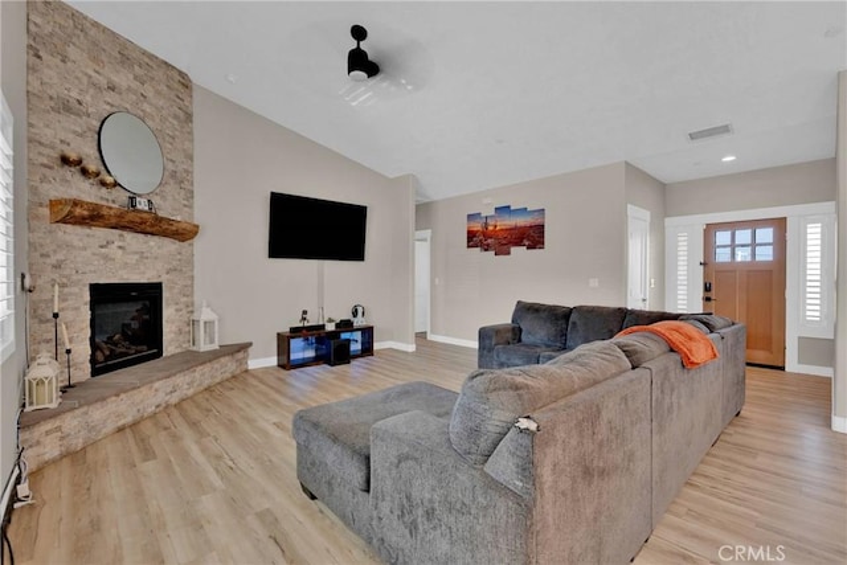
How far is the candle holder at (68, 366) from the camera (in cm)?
291.4
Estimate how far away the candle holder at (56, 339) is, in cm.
285.5
